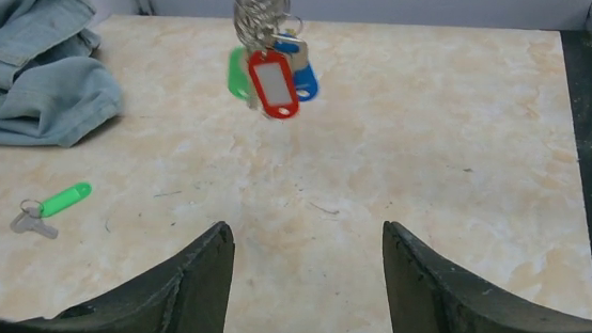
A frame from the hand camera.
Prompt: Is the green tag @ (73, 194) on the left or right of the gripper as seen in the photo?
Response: left

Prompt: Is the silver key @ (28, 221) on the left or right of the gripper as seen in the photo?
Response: left

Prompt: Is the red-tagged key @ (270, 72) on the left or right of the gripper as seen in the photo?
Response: left

